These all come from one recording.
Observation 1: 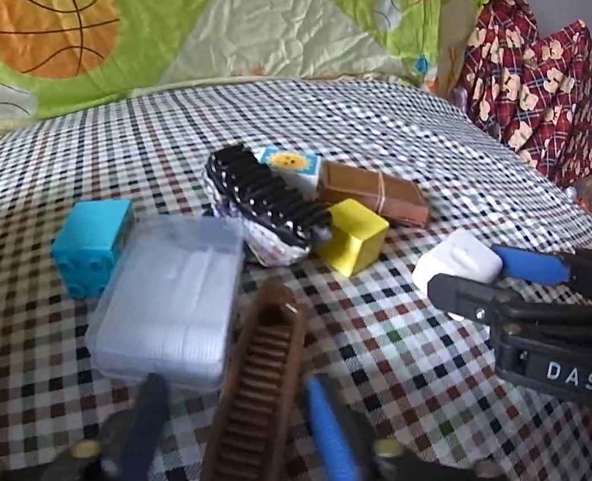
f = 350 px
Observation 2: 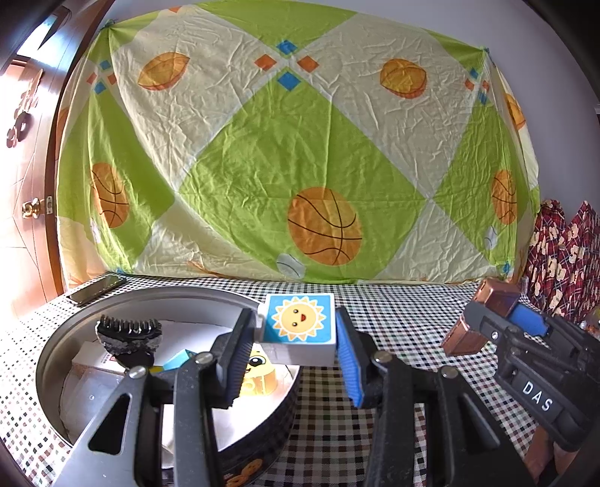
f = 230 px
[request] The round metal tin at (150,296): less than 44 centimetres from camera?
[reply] Yep
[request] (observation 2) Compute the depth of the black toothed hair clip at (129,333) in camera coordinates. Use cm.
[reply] 16.8
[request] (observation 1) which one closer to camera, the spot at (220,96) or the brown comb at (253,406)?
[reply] brown comb at (253,406)
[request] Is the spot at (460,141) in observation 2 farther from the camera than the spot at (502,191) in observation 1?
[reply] Yep
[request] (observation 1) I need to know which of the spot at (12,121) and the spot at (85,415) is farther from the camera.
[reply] spot at (12,121)
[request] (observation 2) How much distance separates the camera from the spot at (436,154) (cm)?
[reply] 41.4
